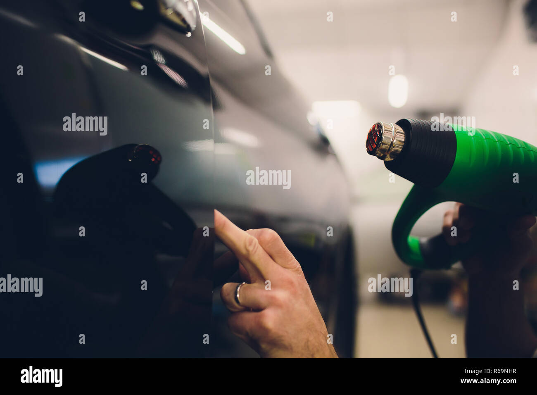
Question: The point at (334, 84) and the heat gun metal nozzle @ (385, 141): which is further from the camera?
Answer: It would be the point at (334, 84).

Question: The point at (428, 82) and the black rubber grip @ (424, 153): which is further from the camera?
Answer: It would be the point at (428, 82).

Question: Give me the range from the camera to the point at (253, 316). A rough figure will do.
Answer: Approximately 43cm.

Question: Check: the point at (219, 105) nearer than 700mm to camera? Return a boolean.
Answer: True

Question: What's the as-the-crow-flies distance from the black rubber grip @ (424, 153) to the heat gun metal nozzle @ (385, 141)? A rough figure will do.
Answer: The distance is about 5cm.

